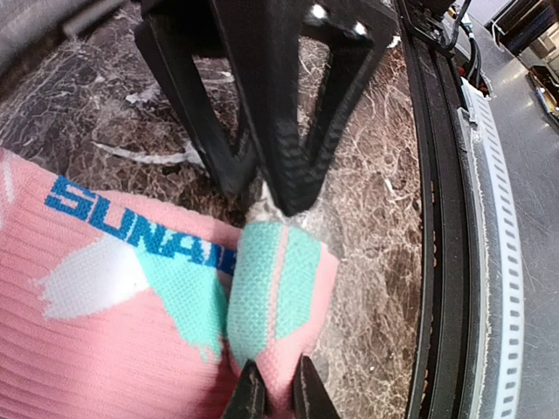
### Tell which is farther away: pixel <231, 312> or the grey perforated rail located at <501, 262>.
the grey perforated rail located at <501, 262>

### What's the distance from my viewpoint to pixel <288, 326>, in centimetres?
around 8.0 centimetres

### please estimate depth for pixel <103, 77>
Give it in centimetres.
around 13.2 centimetres

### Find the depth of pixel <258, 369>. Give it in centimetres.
around 7.7 centimetres

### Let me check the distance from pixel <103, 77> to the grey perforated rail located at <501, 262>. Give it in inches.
around 11.4 inches

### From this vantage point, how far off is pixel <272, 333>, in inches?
around 3.1 inches

